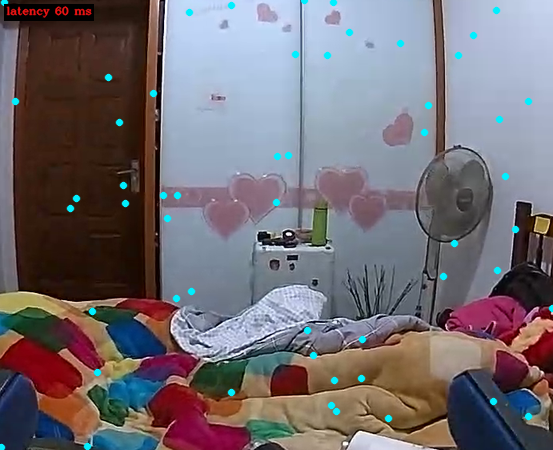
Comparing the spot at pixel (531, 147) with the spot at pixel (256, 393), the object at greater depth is the spot at pixel (531, 147).
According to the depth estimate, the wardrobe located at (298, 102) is 2.40 m from the camera.
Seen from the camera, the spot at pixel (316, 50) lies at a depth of 2.39 m.
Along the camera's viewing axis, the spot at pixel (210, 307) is 2.43 m out.
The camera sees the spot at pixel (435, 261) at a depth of 2.24 m.
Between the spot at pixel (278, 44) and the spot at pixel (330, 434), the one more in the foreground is the spot at pixel (330, 434).
